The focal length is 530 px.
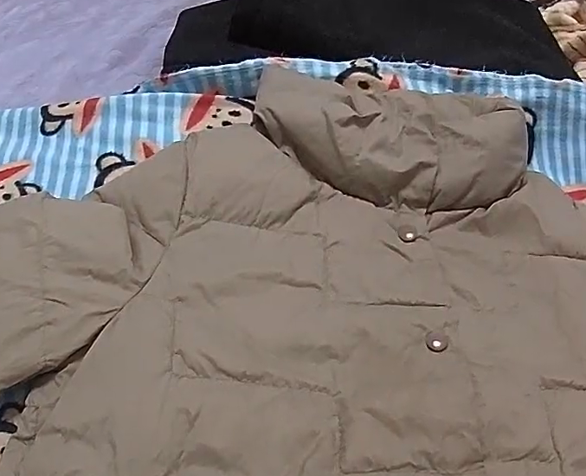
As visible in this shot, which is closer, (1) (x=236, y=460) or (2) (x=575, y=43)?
(1) (x=236, y=460)

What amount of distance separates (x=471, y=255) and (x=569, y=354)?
10.9 cm

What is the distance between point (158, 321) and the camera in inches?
12.79

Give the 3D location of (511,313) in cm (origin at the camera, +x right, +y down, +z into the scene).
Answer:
(16.4, 4.8, 37.4)

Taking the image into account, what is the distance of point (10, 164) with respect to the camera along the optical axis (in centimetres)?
45.4

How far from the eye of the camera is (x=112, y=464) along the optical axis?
0.263 m

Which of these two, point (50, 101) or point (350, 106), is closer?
point (350, 106)

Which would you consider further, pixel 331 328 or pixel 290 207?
pixel 290 207

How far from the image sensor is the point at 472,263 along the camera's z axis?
406 millimetres

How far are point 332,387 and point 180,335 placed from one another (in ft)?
0.323

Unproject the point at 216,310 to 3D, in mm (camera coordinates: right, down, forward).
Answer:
(-48, 46, 337)

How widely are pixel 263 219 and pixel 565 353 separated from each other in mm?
241

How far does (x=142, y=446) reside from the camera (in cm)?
27.1

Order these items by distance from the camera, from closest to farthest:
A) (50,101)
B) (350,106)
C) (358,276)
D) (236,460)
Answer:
(236,460), (358,276), (350,106), (50,101)

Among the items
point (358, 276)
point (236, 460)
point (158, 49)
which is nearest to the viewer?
point (236, 460)

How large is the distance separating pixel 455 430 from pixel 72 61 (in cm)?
57.4

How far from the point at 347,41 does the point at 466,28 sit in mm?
174

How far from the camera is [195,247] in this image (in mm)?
368

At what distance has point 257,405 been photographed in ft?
0.969

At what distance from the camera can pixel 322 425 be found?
29.0cm

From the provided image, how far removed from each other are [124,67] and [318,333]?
1.348ft

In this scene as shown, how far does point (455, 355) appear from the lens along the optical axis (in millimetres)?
336

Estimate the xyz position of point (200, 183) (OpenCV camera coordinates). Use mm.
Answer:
(-67, -42, 395)
